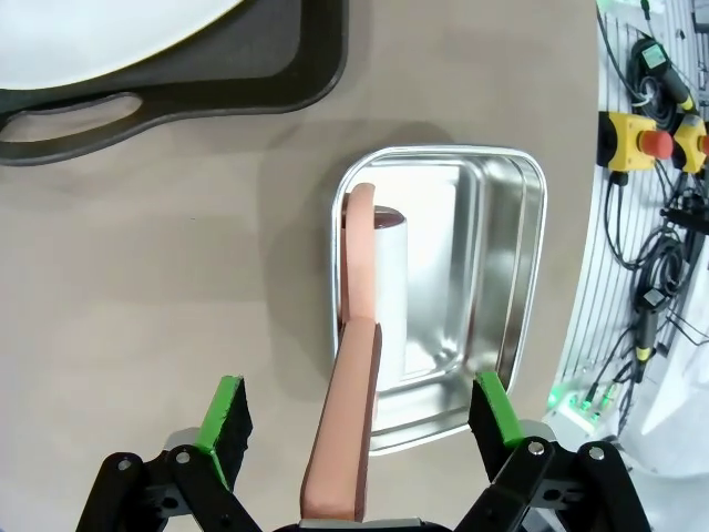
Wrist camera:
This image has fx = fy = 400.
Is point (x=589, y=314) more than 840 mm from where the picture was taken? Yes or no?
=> No.
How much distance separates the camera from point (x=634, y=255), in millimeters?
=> 579
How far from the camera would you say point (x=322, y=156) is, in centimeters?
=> 22.2
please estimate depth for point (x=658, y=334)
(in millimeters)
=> 708
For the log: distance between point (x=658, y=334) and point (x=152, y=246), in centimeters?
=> 94.9
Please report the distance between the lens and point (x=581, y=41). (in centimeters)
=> 24.7
